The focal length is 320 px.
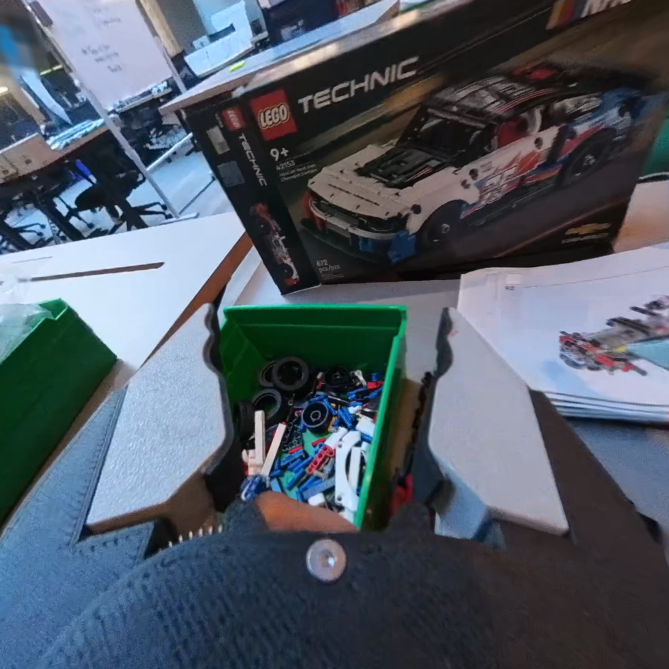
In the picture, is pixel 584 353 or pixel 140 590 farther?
pixel 584 353

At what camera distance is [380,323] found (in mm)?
302

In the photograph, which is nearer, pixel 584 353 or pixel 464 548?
pixel 464 548

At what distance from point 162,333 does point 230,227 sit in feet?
0.904

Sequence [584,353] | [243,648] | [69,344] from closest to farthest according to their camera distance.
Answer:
[243,648] → [584,353] → [69,344]

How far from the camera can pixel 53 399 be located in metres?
0.363

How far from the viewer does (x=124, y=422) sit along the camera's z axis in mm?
76

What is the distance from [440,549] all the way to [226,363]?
1.117 ft

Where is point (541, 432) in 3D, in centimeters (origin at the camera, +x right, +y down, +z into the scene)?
(4.8, 2.2, 7.6)

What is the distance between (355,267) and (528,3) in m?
0.295

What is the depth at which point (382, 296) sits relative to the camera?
0.452 meters

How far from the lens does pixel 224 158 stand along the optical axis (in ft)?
1.216

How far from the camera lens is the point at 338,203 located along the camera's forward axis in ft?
1.311

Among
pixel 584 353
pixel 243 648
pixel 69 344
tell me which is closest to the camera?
pixel 243 648

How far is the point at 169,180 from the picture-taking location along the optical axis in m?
3.970

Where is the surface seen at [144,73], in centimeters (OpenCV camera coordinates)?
(-145.9, -200.9, 246.1)

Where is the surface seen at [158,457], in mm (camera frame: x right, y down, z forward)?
(-38, 26, 69)

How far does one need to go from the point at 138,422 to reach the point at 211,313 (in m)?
0.053

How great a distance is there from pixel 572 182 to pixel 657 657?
42.3 centimetres

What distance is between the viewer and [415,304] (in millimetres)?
426

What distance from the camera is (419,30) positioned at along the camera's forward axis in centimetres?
27.3

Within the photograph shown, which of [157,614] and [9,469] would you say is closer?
[157,614]

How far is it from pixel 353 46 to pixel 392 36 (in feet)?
0.112
